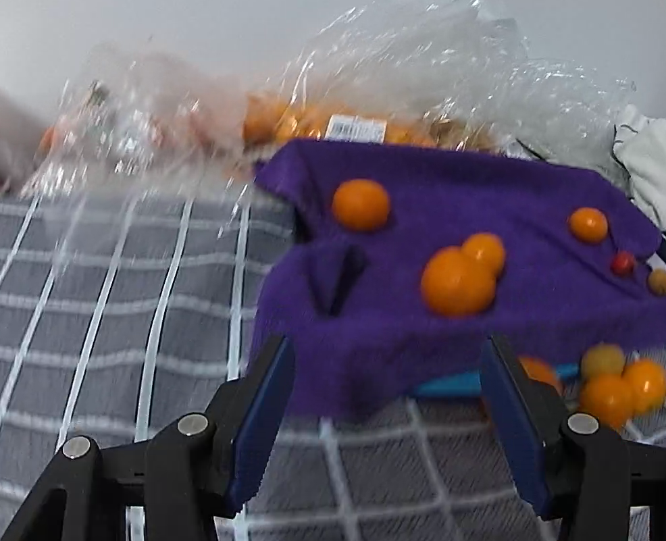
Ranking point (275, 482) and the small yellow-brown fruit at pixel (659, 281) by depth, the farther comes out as the small yellow-brown fruit at pixel (659, 281).
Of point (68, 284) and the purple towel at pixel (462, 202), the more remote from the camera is the purple towel at pixel (462, 202).
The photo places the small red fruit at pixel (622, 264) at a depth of 28.0 centimetres.
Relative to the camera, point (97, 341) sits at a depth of 19.7 centimetres.
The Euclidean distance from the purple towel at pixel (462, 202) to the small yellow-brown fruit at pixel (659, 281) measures 18.8 centimetres.
